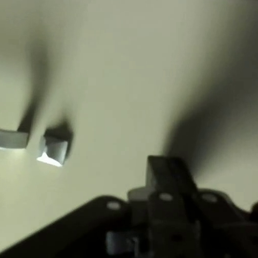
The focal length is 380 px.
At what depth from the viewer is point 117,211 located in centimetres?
11.6

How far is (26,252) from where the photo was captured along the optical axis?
93mm

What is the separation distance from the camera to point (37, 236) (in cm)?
10.0

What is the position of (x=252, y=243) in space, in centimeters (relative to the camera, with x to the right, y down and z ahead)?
(3.1, 2.9, 9.8)

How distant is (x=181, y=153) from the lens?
0.188 meters

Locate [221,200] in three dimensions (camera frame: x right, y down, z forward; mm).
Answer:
(31, 24, 129)

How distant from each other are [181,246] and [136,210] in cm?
3.4

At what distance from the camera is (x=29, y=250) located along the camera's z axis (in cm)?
9.4

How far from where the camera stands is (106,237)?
0.368ft

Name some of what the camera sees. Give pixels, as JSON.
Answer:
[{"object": "small latch", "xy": [53, 150]}]

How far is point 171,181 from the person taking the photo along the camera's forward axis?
0.143 meters

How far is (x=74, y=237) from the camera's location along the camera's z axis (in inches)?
3.96
